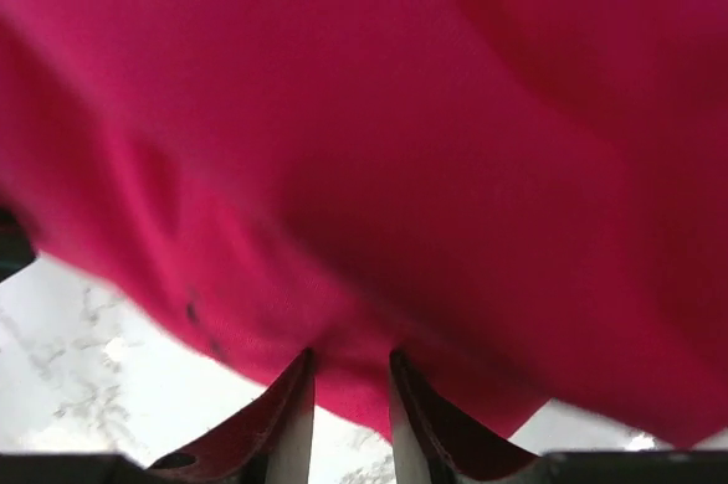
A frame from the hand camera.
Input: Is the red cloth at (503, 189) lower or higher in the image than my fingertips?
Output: Higher
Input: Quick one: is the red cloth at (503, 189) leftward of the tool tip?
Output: No
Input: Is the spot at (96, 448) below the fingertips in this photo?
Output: Yes
